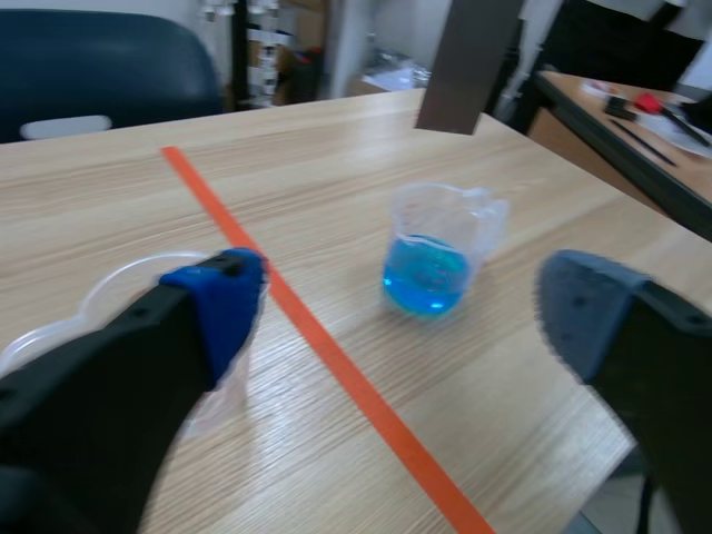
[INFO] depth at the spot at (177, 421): 0.090 m.
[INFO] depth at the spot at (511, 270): 0.460 m.
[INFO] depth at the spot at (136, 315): 0.084 m.
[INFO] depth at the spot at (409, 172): 0.576 m.
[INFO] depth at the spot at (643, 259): 0.521 m.
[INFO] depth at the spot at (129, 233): 0.404 m.
